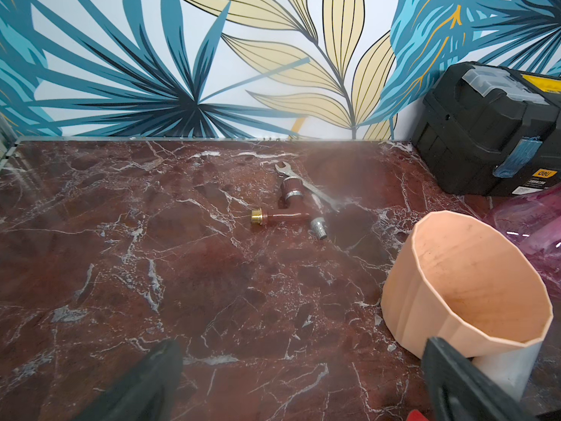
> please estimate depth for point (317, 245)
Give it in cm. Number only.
38.5
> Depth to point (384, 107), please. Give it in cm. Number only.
56.9
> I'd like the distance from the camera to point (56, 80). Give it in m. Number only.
0.426
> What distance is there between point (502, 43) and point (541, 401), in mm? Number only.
621
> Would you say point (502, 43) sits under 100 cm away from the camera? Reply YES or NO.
YES
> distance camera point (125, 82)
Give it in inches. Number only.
17.5
